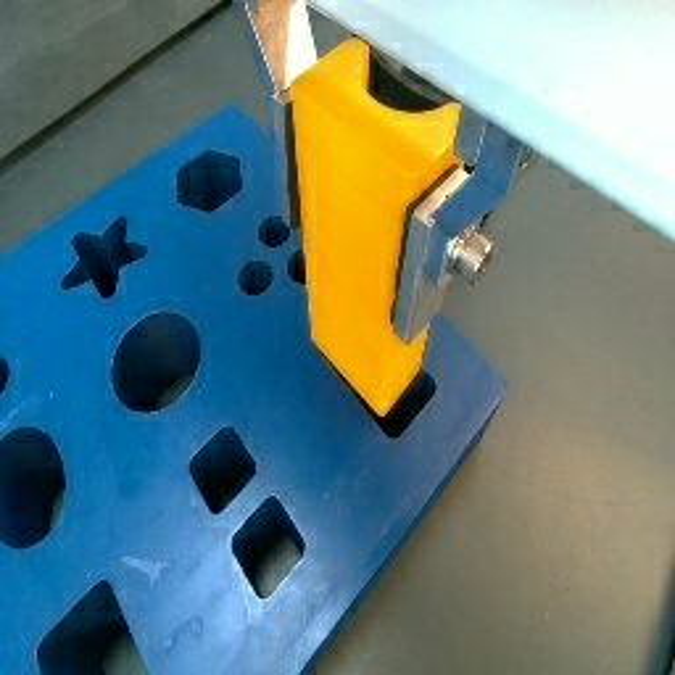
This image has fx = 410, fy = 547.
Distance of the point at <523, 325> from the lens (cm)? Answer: 26.5
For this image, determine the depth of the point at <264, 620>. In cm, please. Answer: 15.3
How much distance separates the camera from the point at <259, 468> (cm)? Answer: 17.8
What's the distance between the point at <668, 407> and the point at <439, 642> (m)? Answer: 0.173
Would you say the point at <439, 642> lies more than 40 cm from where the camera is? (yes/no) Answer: no
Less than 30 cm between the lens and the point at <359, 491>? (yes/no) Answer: yes
